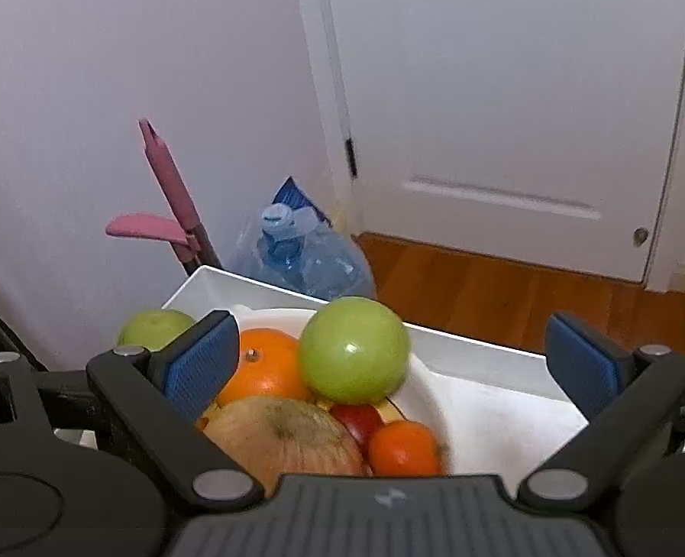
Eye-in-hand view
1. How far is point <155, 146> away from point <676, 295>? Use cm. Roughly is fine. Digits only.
128
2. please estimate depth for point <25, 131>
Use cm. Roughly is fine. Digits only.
68
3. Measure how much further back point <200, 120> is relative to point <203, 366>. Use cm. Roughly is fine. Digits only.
88
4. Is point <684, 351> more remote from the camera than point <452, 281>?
no
